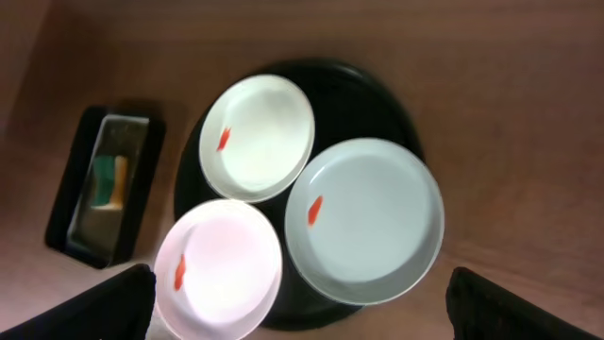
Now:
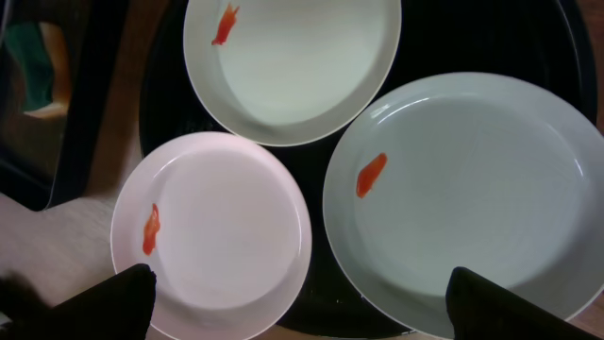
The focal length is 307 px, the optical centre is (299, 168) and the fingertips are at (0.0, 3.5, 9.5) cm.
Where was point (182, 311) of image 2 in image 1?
[201, 327]
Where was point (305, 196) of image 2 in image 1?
[276, 232]
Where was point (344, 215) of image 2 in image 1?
[302, 240]
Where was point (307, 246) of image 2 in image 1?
[279, 268]
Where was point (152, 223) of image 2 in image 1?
[180, 268]
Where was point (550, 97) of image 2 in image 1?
[399, 148]
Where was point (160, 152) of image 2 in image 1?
[185, 218]
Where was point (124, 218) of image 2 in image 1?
[162, 265]
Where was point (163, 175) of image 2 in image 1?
[188, 234]
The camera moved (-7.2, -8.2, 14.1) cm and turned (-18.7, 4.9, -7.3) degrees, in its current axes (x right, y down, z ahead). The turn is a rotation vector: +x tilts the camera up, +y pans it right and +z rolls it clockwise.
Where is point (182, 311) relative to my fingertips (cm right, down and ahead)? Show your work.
In image 1: (201, 327)
Lens distortion: small
With the camera's turn undone = (201, 327) rotated by (18.7, -4.9, 7.3) degrees = (170, 204)
Shift in y = 204 - 311 = -107 px
Pixels from centre = 204 - 168 = 36 px
Depth = (focal length · move down - pixels from centre · move ahead) / shift = (307 · (-8.2) - 36 · 14.1) / (-107) = (-2517.4 - 507.6) / (-107) = -3025 / (-107) = 28.3 cm
Right of the camera = (x - centre x) · depth / focal length = (182 - 299) · 28.3 / 307 = -10.8 cm
Down from the camera = (y - centre y) · depth / focal length = (311 - 168) · 28.3 / 307 = 13.2 cm
From the fingertips = (right, down, depth) - fingertips = (-10.8, 13.2, 28.3) - (0.0, 3.5, 9.5) = (-10.8, 9.7, 18.8) cm
Between the fingers? no
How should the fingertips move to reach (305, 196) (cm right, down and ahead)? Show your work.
In image 1: (276, 232)
Lens distortion: small
With the camera's turn undone = (276, 232) rotated by (18.7, -4.9, 7.3) degrees = (248, 126)
Shift in y = 126 - 196 = -70 px
Pixels from centre = 126 - 168 = -42 px
Depth = (focal length · move down - pixels from centre · move ahead) / shift = (307 · (-8.2) - (-42) · 14.1) / (-70) = (-2517.4 - (-592.2)) / (-70) = -1925.2 / (-70) = 27.5 cm
Right of the camera = (x - centre x) · depth / focal length = (305 - 299) · 27.5 / 307 = 0.5 cm
Down from the camera = (y - centre y) · depth / focal length = (196 - 168) · 27.5 / 307 = 2.5 cm
From the fingertips = (right, down, depth) - fingertips = (0.5, 2.5, 27.5) - (0.0, 3.5, 9.5) = (0.5, -1.0, 18.0) cm
Between the fingers? no
